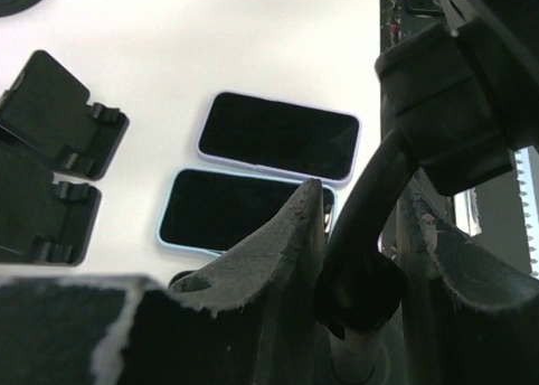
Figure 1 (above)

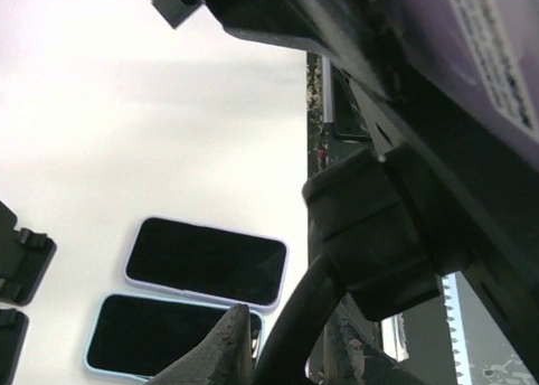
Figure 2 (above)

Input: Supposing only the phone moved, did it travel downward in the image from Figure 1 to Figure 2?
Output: Yes
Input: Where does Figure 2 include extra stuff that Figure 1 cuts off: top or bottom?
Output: Top
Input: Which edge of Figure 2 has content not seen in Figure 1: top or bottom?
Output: Top
